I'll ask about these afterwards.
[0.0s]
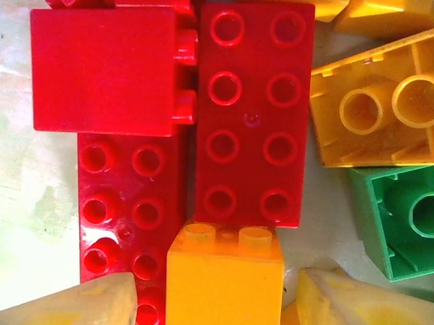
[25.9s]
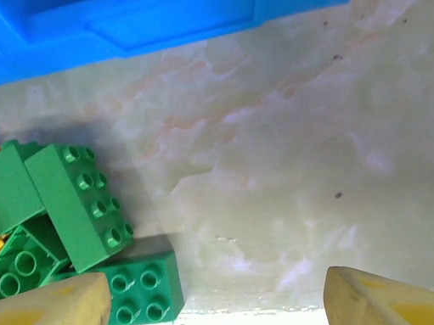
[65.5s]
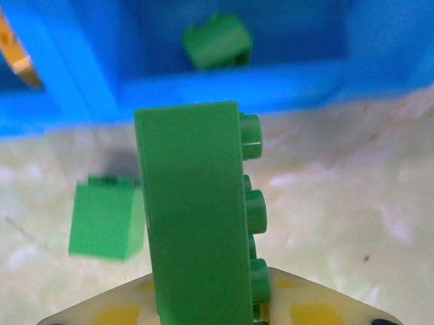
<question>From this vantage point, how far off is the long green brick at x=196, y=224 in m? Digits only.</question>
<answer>0.063</answer>
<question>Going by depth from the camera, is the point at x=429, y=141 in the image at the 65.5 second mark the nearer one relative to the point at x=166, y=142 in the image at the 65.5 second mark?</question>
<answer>No</answer>
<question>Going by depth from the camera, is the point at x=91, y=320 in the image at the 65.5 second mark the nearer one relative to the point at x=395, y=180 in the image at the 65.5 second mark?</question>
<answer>Yes</answer>
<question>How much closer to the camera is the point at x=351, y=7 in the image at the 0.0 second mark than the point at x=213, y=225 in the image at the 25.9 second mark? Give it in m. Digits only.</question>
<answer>0.095</answer>
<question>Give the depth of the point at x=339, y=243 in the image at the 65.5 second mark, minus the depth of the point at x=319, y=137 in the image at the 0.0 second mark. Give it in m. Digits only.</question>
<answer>0.091</answer>
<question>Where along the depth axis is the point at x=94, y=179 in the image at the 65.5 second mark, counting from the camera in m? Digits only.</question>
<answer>0.178</answer>
